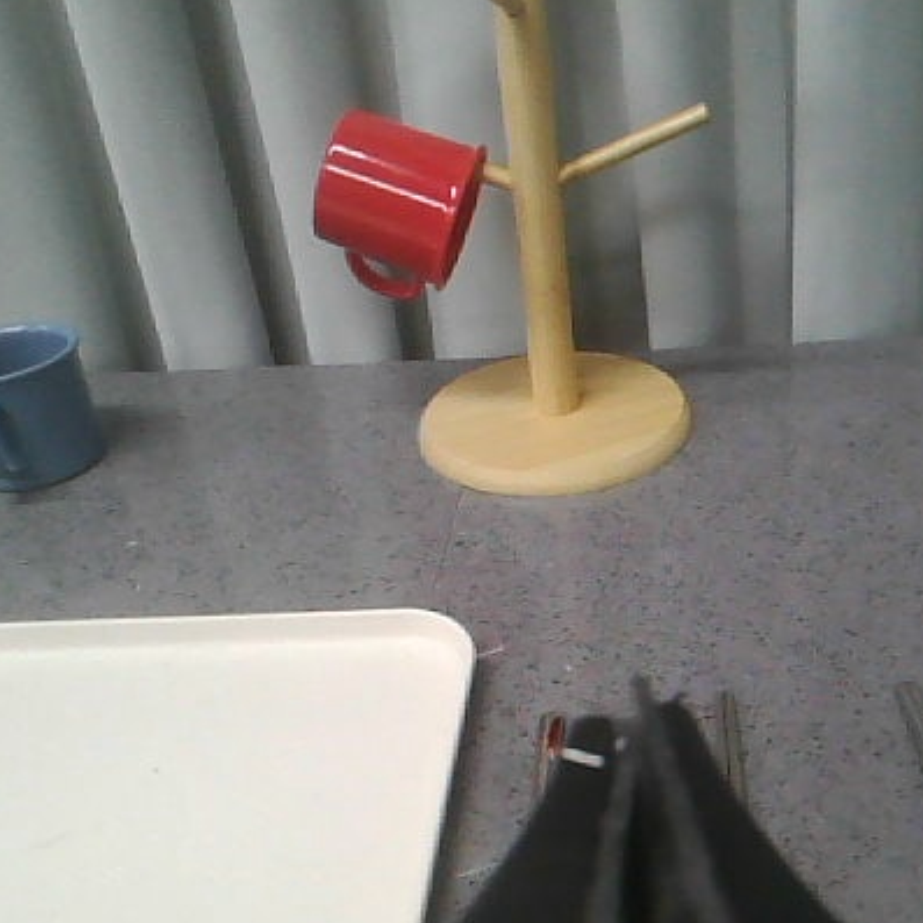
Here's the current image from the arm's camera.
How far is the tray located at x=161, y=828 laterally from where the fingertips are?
left: 16.0 cm
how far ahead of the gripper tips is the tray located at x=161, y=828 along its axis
about 22.9 cm
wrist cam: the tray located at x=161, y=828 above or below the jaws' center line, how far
down: 17.7 cm
